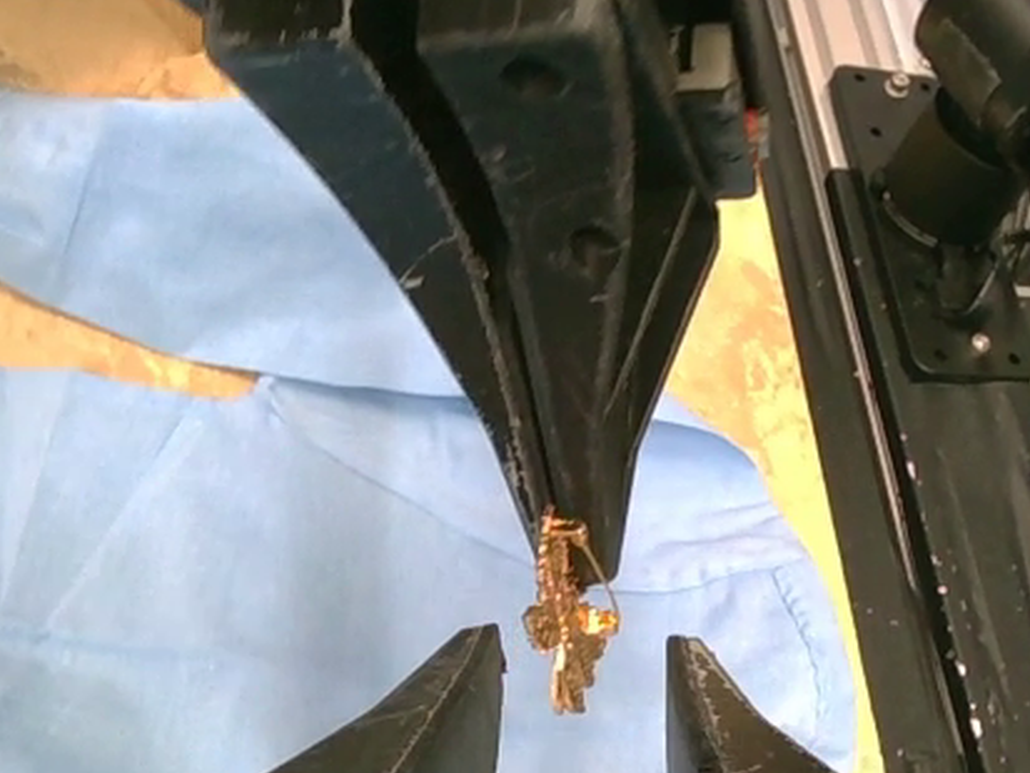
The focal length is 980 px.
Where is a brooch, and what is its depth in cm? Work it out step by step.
Location: (569, 624)
Edge pixels: (556, 708), (588, 532)
Span in the image = √((588 − 556)² + (708 − 532)²) = 179 px
True span ≈ 3.4 cm
Depth = focal length × true span / span in the image = 980 × 3.4 / 179 = 18.6 cm
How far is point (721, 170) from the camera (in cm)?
18.3
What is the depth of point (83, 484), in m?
0.331
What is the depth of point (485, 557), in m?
0.356
